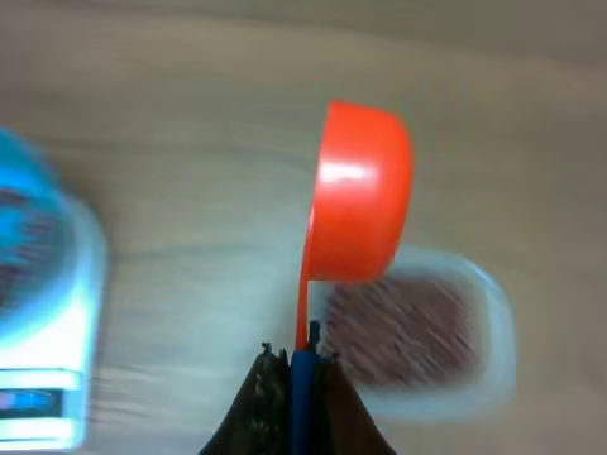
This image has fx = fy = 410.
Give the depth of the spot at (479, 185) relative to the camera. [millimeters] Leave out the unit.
425

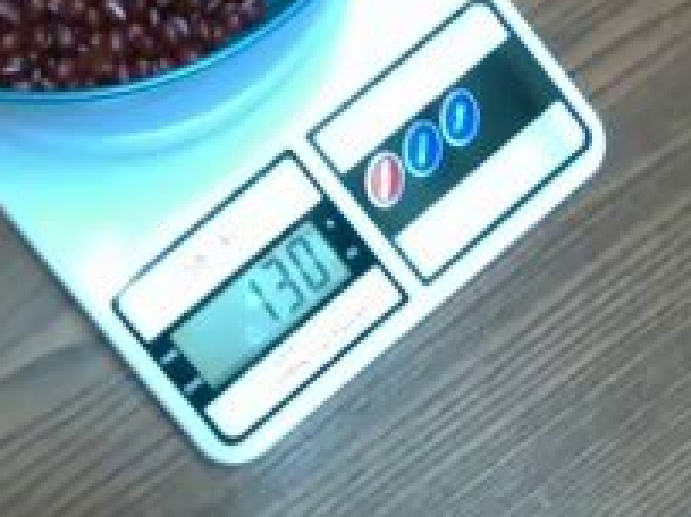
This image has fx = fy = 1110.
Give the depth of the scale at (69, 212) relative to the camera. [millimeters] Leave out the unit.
304

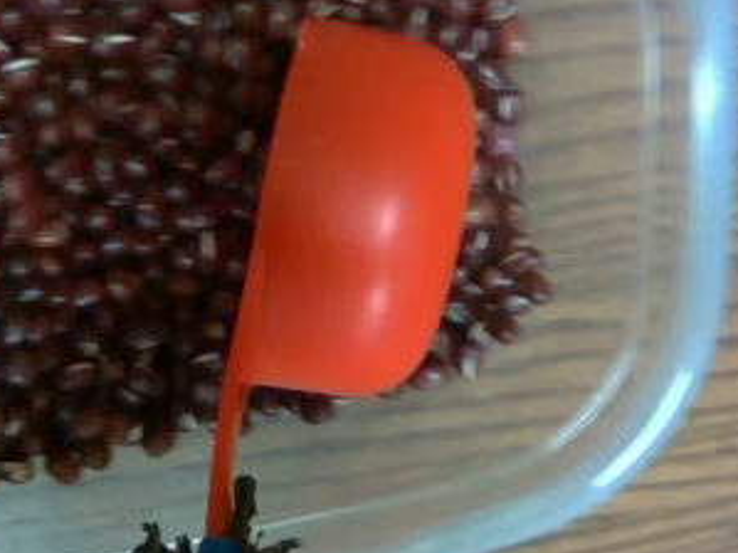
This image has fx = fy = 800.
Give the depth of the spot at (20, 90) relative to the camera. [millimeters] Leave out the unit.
129

